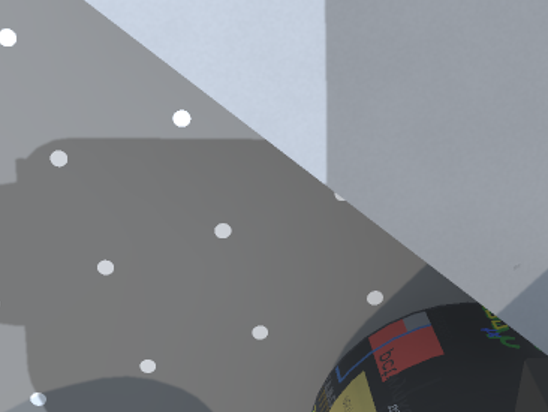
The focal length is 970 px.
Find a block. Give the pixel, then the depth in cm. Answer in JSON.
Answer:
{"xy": [400, 62], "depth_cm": 15.5}

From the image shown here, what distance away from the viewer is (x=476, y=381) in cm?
18.0

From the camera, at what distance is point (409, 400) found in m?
0.182

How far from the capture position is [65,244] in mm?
197

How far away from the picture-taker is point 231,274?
203 millimetres

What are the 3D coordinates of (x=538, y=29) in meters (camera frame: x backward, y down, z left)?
(-0.155, -0.028, -0.042)

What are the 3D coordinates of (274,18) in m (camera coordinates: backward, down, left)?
(-0.150, -0.029, 0.000)

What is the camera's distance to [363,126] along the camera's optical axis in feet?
0.522

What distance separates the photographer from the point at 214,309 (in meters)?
0.206

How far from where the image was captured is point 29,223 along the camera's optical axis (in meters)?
0.194

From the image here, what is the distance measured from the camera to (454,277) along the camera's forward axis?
172 millimetres

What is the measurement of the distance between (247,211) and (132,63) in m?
0.038
